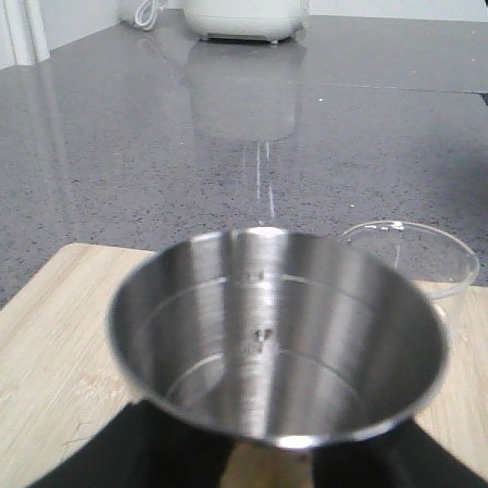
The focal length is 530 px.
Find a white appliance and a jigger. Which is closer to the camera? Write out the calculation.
White appliance: at (246, 16), depth ≈ 88.0 cm
Jigger: at (262, 364), depth ≈ 13.7 cm
Comparison: 13.7 < 88.0
Closer: jigger
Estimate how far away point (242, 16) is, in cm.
88.1
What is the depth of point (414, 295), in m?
0.11
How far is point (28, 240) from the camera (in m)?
0.35
